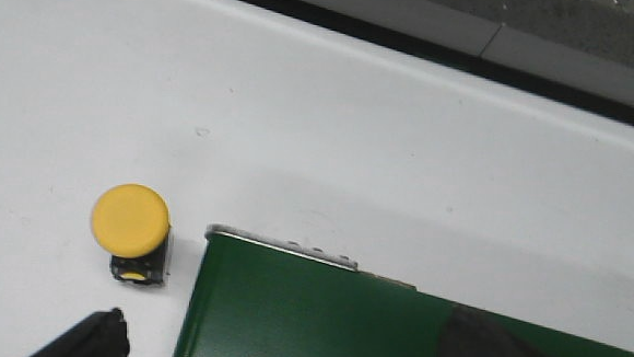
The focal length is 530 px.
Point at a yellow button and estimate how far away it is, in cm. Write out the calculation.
Location: (129, 214)
Edges: (92, 221), (168, 221)
Apparent span = 168 - 92 = 76 px
True span ~ 3.7 cm
Depth = focal length * true span / apparent span = 530 * 3.7 / 76 = 25.8 cm
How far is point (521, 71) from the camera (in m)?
0.420
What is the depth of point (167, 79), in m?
0.384
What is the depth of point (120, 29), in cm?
39.4
